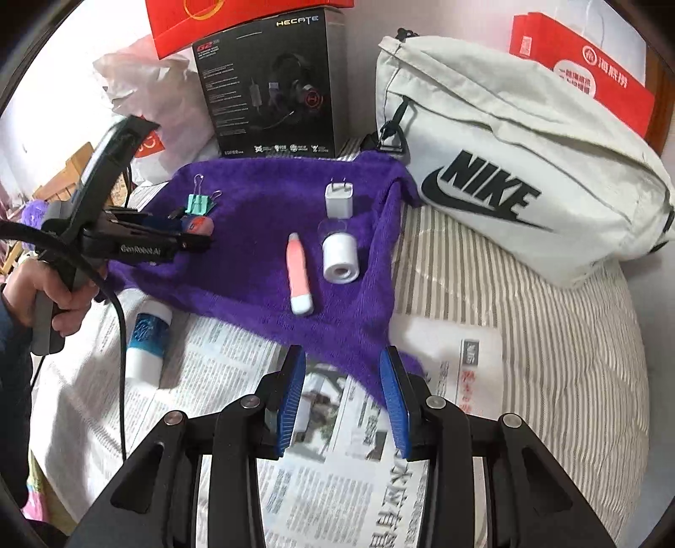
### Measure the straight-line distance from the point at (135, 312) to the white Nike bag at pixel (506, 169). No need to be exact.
In the real scene, the point at (135, 312) and the white Nike bag at pixel (506, 169) are separated by 0.40 metres, point to point.

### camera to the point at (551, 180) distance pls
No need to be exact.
The point at (551, 180) appears at a camera distance of 0.15 metres.

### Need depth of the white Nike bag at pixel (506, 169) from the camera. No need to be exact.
The white Nike bag at pixel (506, 169) is at a depth of 0.17 metres.

